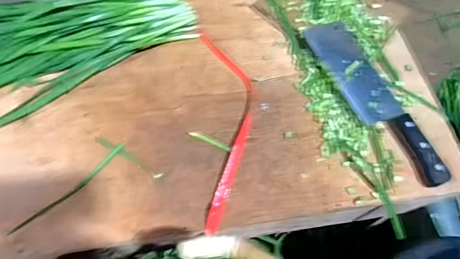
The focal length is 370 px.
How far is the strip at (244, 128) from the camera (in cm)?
48.9
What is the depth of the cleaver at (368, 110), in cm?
51.7
